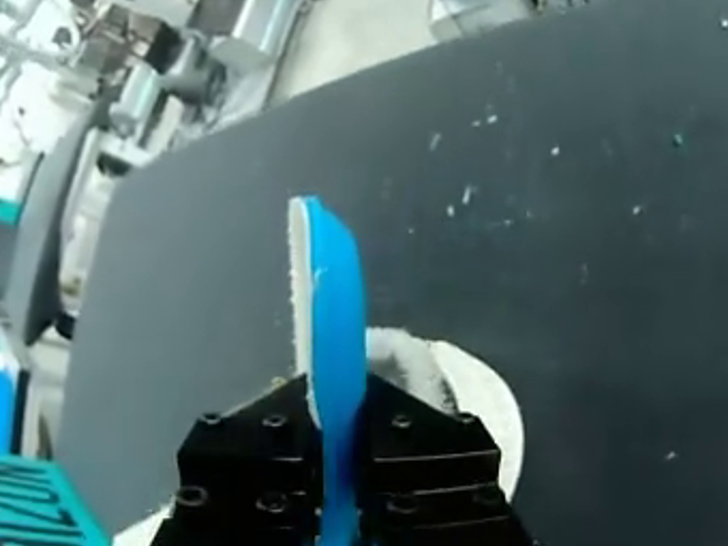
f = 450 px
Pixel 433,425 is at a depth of 9.6 cm.
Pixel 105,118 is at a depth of 105.4 cm.
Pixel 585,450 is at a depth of 13.6 cm.
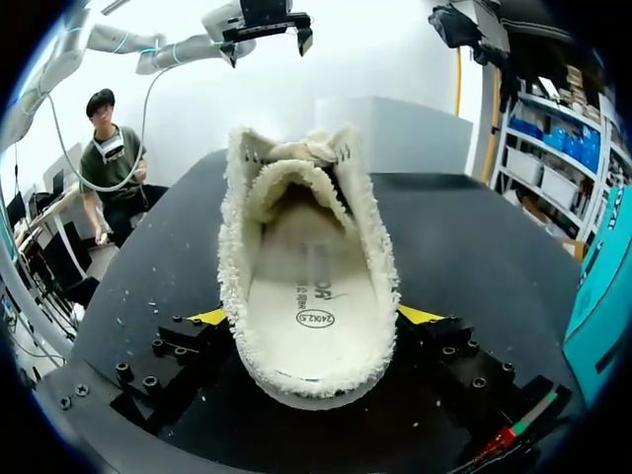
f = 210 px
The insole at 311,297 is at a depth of 10.0 cm.
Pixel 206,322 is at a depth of 7.3 cm.
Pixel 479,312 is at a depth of 11.1 cm.
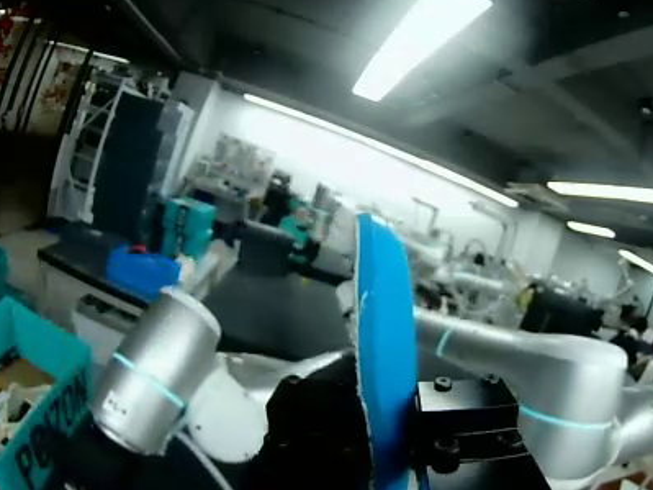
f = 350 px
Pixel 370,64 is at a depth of 261.7 cm.
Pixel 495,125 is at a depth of 483.9 cm.
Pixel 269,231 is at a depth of 226.6 cm.
